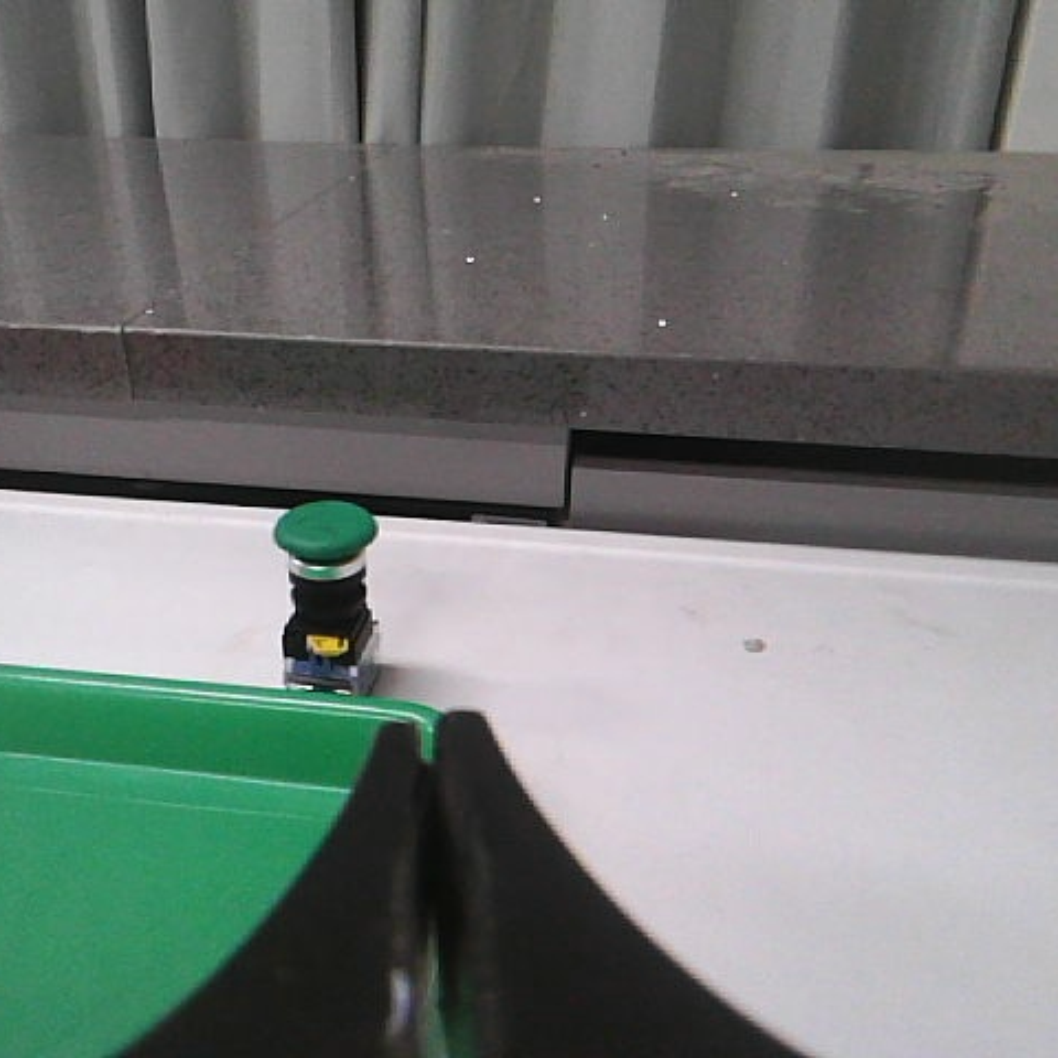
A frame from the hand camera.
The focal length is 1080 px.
the green button at (327,530) breadth	1.4 inches
the green button at (327,530) distance from viewpoint	15.6 inches
